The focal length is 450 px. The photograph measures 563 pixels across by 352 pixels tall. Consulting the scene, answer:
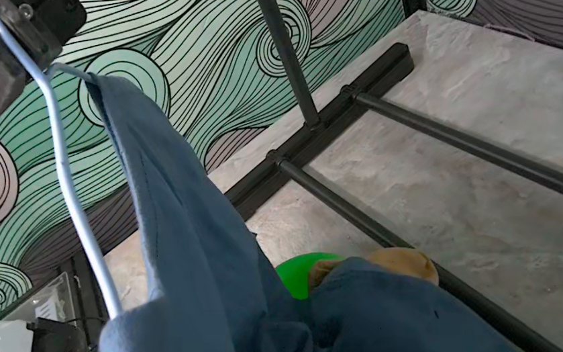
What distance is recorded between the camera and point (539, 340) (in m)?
0.443

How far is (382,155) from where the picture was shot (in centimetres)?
68.0

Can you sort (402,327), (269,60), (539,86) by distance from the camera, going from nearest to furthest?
(402,327)
(539,86)
(269,60)

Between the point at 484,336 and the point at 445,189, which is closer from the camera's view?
the point at 484,336

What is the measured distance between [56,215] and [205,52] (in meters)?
0.370

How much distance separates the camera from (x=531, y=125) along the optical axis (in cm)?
62.6

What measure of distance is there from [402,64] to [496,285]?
0.380 m

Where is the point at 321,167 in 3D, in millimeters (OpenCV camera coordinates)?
(57, -11, 712)

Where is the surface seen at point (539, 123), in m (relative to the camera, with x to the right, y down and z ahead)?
(0.315, -0.060, 0.624)

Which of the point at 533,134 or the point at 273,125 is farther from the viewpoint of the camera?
the point at 273,125

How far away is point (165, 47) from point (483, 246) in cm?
51.7

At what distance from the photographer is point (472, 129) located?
0.656 meters

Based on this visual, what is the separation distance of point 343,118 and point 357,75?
0.123 m

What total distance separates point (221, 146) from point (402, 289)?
0.536m

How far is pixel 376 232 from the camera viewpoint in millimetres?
580

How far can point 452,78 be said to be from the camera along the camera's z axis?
2.409 feet

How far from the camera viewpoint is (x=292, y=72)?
25.54 inches

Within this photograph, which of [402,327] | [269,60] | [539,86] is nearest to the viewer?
[402,327]

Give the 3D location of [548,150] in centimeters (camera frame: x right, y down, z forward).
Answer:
(31.0, -2.7, 59.3)

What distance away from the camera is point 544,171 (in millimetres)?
562

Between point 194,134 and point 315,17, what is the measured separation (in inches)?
11.29

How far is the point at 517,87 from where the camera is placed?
675 mm
